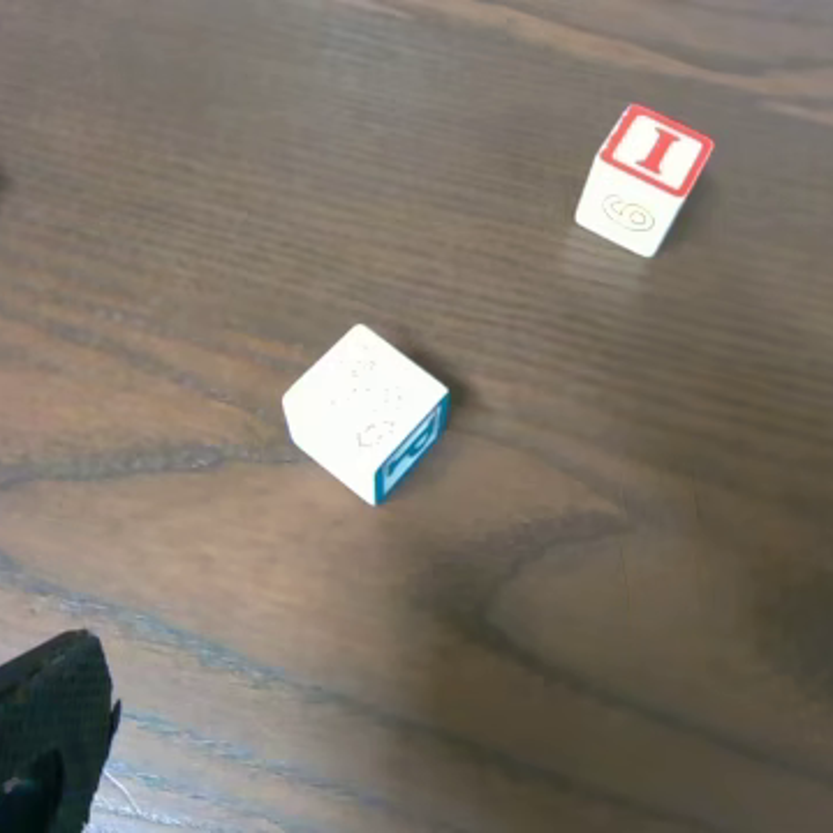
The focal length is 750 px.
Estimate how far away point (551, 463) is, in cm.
21.7
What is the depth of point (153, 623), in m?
0.187
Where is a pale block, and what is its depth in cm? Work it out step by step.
Pixel: (651, 158)
Edge pixels: (611, 240), (670, 122)
Size in pixels = √((670 - 611)² + (240 - 122)²) = 132 px
True size ≈ 4.0 cm
Distance from the camera = focal length × true size / size in pixels = 750 × 4.0 / 132 = 22.7 cm
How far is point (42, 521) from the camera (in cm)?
19.5
